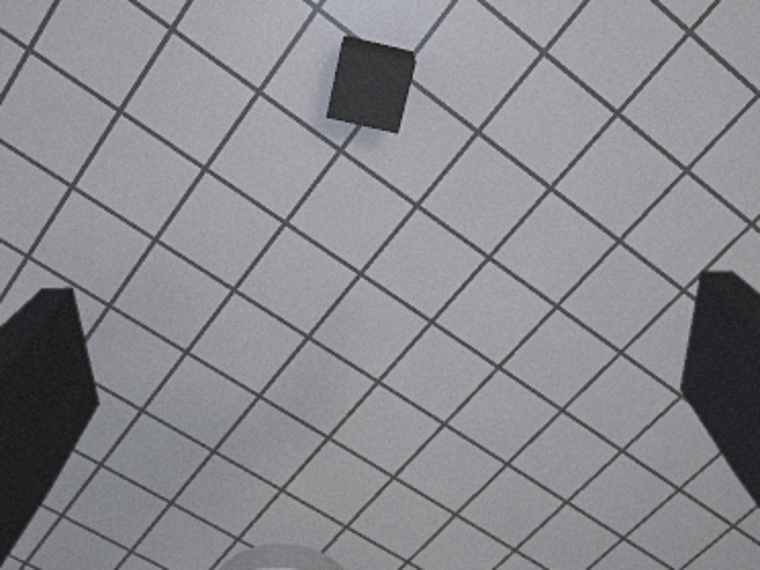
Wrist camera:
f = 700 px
The cube is located 18.4 centimetres from the end effector's fingertips.
Distance from the fingertips to the spot at x=675, y=389: 31.2 centimetres.
The spot at x=595, y=121 lies ahead of the gripper tips, along the gripper axis, by 21.5 centimetres.
The TCP must translate sideways to align with the spot at x=595, y=121, by 9.9 centimetres right.
